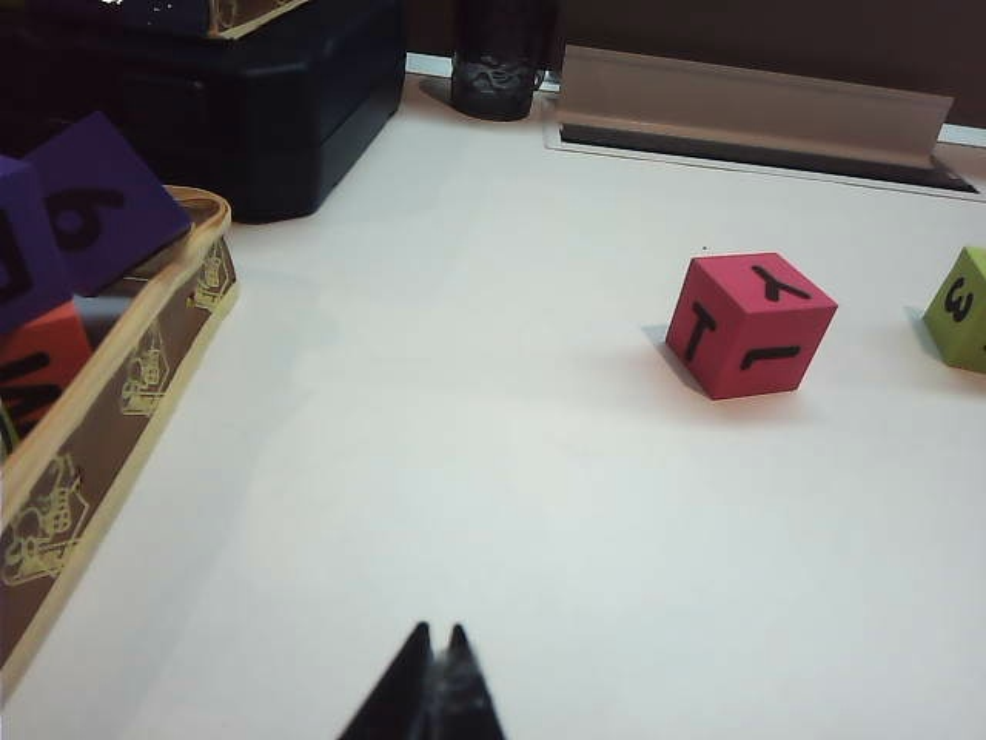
If the left and right halves of the photo were swapped, would the red block located at <751, 319> end up in the left half?
yes
From which side should air be blown at the red block located at <751, 319> to move it toward the photo's middle, right or left?
right
If this picture were projected onto a screen, which side would the lime green block located at <957, 312> be on for the audience in front: left or right?
right
